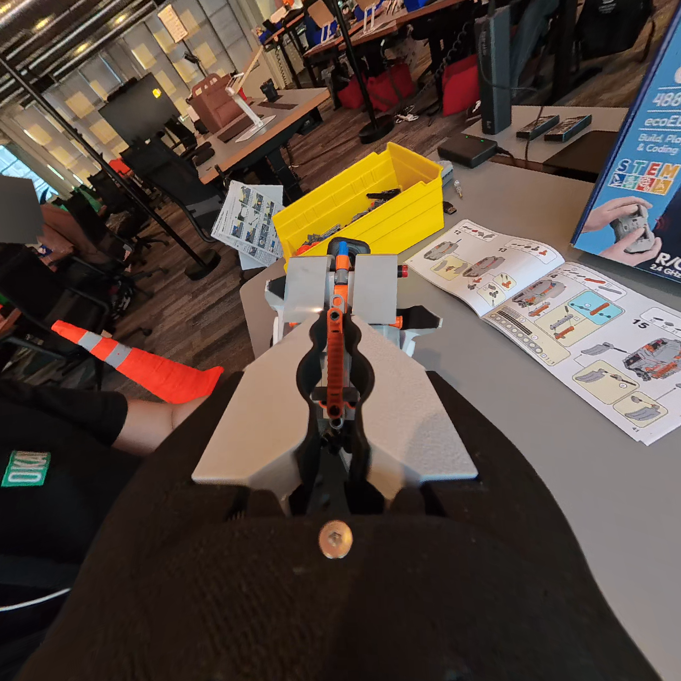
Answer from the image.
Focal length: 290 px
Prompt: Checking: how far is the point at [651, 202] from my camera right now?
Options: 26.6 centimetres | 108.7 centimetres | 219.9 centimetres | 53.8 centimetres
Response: 26.6 centimetres

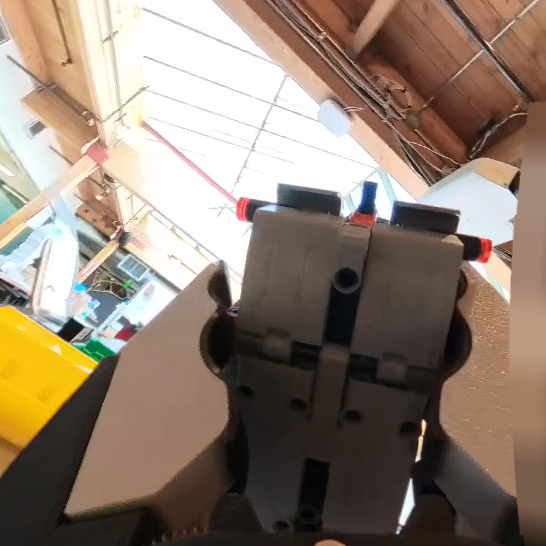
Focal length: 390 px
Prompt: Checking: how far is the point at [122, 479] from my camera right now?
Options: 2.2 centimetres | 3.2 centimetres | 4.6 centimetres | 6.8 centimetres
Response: 6.8 centimetres

